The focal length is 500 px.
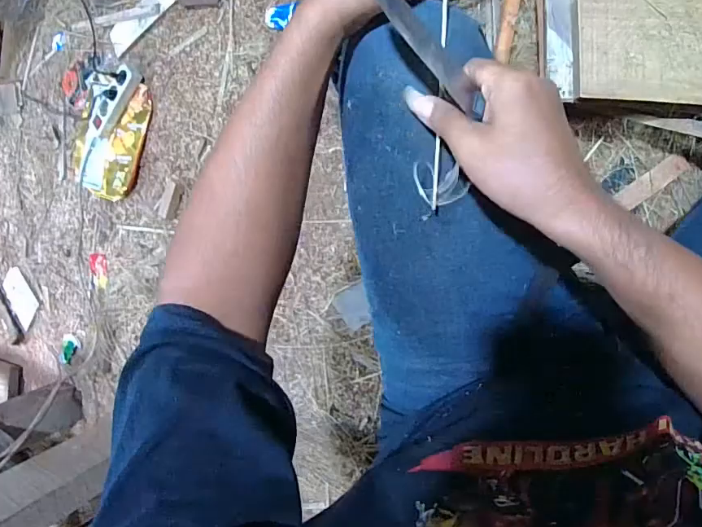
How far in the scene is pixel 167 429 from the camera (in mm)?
266

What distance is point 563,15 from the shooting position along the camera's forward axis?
1.835 ft

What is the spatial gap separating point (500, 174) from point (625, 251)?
0.091 m

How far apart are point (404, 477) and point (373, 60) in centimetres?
30.5

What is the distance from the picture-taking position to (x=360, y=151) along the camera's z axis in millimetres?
387

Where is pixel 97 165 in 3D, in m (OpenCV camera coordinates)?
(-0.623, -0.214, 1.094)

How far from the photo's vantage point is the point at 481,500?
29.9 centimetres

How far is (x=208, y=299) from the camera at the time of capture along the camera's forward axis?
1.091ft

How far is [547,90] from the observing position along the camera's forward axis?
28.3cm

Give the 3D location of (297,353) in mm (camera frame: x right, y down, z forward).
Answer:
(-108, 181, 994)

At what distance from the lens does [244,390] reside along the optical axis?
305 millimetres

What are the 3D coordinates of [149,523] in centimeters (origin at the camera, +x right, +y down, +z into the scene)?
(-10.8, 13.9, 22.4)

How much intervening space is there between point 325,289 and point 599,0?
0.683 metres

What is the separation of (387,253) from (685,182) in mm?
606

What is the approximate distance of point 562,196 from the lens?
0.276 meters

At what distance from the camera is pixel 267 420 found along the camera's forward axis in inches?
12.04
